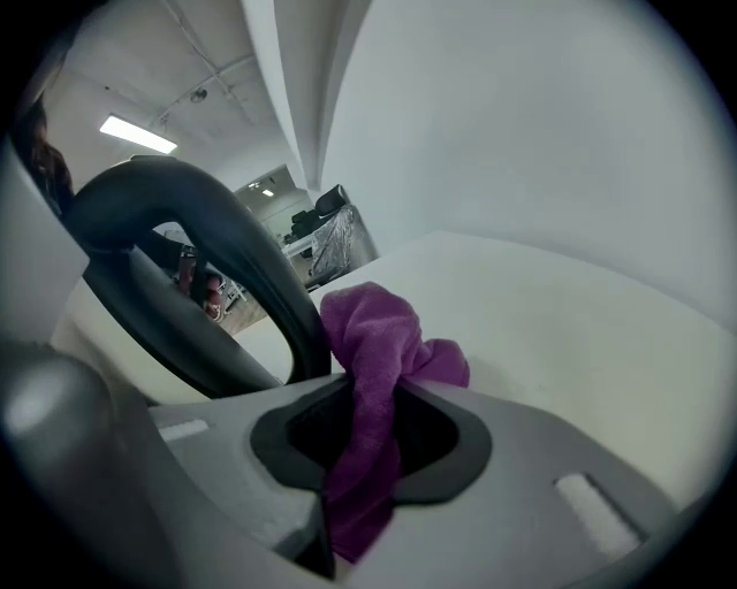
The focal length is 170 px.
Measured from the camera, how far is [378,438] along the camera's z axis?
79 mm

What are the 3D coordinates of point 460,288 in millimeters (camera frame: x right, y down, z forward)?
(114, -1, 214)

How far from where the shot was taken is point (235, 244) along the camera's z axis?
0.062 metres

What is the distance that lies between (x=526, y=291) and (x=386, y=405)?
0.627 feet

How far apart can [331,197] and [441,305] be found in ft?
3.787

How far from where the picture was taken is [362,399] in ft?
0.282

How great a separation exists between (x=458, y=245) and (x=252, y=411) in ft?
1.167

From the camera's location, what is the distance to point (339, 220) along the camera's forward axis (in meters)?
1.059

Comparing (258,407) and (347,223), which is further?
(347,223)

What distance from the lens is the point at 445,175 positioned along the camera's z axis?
294mm

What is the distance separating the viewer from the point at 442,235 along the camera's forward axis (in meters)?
0.375

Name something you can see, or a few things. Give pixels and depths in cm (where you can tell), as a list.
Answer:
- handle (236, 276): 6.8 cm
- cloth (386, 341)

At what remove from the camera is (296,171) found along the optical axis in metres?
2.339

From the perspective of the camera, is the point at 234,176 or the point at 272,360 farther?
the point at 234,176

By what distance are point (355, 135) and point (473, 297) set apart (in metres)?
0.678

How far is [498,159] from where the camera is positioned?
181 mm

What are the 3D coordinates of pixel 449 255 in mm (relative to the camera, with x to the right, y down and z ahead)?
(134, -59, 287)

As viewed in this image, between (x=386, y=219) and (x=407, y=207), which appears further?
(x=386, y=219)
